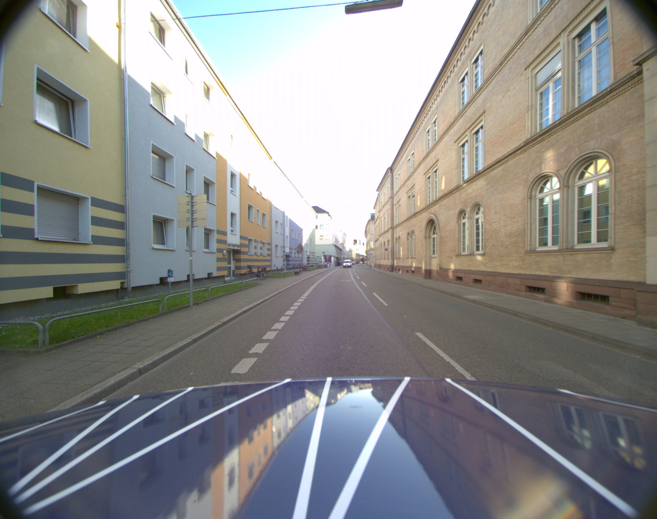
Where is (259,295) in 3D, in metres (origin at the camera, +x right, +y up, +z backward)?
(-3.23, -1.55, -10.58)

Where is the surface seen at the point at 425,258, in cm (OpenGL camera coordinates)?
(806, 32, -1932)

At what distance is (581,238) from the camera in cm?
717

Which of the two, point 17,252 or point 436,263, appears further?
point 436,263

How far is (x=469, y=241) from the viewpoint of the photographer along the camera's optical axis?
41.6 feet

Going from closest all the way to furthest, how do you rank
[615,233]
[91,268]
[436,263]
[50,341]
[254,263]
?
1. [50,341]
2. [615,233]
3. [91,268]
4. [436,263]
5. [254,263]

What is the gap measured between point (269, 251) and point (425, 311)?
61.5 feet

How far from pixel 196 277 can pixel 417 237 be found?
715 inches

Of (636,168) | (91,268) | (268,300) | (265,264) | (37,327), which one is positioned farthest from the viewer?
(265,264)

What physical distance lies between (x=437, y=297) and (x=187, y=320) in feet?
32.7

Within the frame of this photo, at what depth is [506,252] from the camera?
32.2 ft

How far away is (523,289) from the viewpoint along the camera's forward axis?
29.0 ft

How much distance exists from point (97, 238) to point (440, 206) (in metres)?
17.9

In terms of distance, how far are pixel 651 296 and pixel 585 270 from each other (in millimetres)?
1950

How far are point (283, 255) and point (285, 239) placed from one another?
7.12ft

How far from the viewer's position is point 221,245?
14.2 metres

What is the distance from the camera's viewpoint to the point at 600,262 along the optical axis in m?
6.28

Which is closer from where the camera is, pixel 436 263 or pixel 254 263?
pixel 436 263

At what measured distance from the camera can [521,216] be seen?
9028 millimetres

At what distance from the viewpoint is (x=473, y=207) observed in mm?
12238

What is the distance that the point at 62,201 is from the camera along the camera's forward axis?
20.6ft

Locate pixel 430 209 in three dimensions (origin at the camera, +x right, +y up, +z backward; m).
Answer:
(7.98, 4.15, -18.31)

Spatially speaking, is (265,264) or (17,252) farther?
(265,264)
